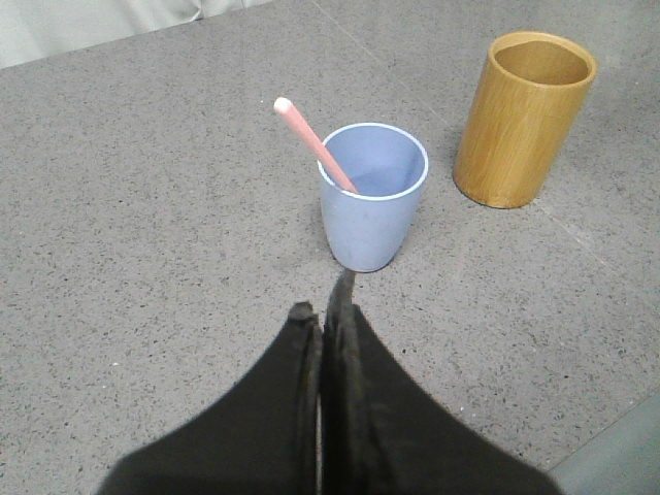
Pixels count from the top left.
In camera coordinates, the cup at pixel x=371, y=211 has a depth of 34.0 centimetres.
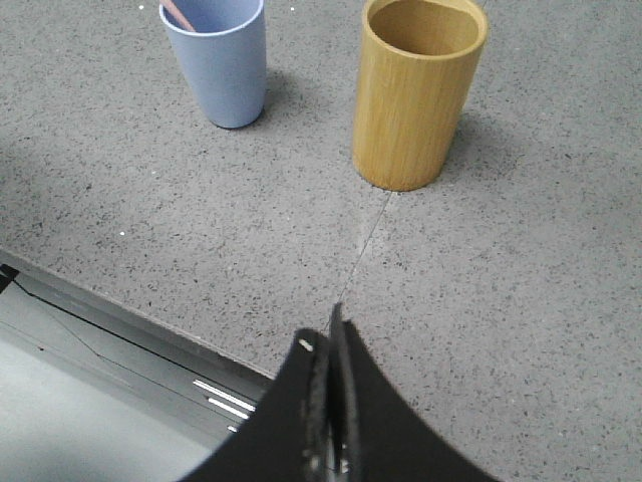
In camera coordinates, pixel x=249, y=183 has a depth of 41.6 centimetres.
